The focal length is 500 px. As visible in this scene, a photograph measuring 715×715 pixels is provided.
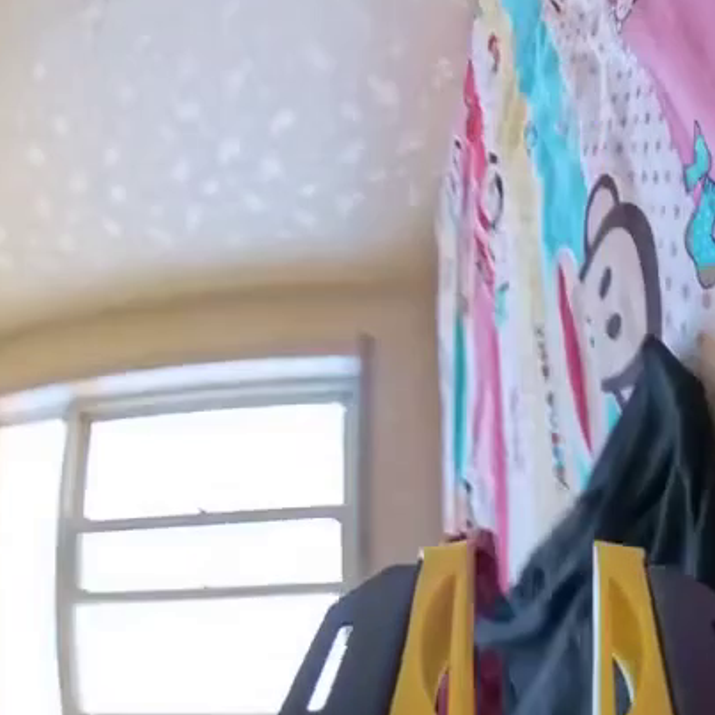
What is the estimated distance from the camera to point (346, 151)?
1.480m

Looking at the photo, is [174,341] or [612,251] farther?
[174,341]

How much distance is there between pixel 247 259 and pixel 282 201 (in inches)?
13.91

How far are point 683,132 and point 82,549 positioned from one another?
7.966 feet

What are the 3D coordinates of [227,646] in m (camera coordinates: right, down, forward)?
(-0.573, 1.057, 1.740)

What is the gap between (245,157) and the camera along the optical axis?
150.5 cm

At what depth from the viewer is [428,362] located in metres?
1.902

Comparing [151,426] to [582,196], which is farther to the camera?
[151,426]

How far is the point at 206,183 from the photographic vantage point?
1602 mm

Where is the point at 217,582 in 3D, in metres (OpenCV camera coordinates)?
(-0.603, 0.837, 1.869)

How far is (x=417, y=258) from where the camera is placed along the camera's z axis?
1914 mm

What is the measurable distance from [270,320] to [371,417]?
0.595 meters

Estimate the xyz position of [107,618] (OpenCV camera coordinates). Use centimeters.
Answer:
(-113.8, 96.3, 186.0)

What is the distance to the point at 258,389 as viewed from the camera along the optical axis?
219.6 centimetres

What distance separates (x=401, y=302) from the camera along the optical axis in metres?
2.015

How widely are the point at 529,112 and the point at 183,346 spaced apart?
1.803 m

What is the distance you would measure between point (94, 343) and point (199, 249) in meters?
0.728

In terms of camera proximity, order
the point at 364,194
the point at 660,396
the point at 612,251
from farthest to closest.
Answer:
the point at 364,194
the point at 612,251
the point at 660,396

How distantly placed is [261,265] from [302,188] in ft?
1.471

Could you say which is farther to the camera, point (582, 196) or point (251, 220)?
point (251, 220)

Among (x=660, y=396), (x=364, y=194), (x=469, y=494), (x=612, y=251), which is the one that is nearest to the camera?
(x=660, y=396)

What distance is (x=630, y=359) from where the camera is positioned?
27.9cm

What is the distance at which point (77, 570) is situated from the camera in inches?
77.49
